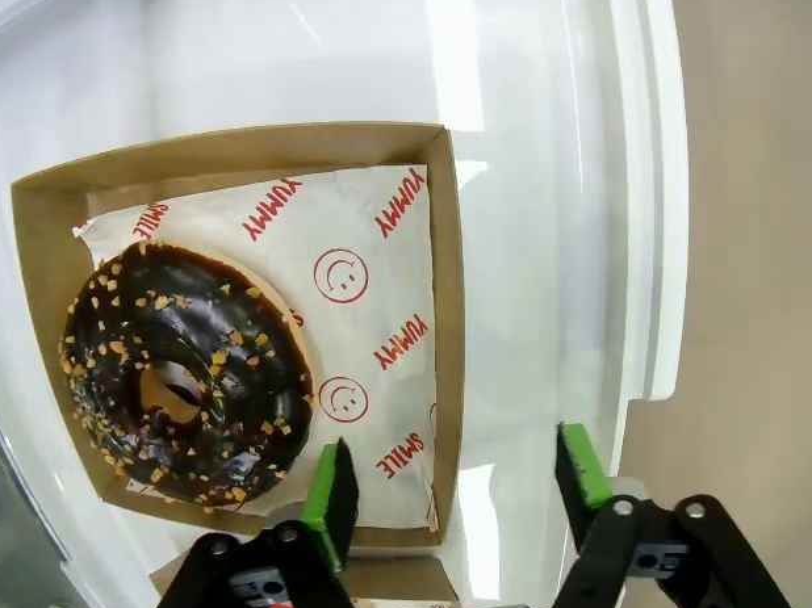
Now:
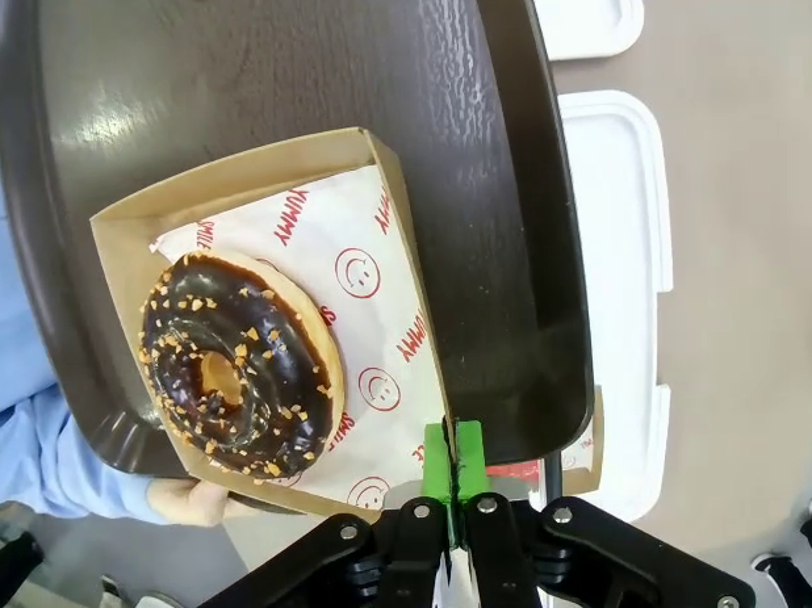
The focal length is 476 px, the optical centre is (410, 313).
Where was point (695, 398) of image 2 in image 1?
hidden
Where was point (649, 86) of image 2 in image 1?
out of view
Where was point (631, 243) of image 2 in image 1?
[564, 255]
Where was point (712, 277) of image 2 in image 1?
[756, 352]
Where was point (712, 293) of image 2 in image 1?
[749, 387]
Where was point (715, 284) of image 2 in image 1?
[759, 367]
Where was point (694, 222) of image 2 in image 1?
[735, 213]
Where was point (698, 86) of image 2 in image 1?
out of view
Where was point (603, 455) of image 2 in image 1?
out of view
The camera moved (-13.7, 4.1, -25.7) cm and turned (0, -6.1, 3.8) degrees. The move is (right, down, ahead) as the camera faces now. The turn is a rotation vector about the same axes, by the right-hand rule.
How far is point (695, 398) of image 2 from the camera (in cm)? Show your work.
Same point in image 1: hidden, so can't triangulate
Estimated depth ≈ 44.3 cm
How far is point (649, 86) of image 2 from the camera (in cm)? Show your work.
Same point in image 1: out of view, so can't triangulate
Estimated depth ≈ 35.0 cm
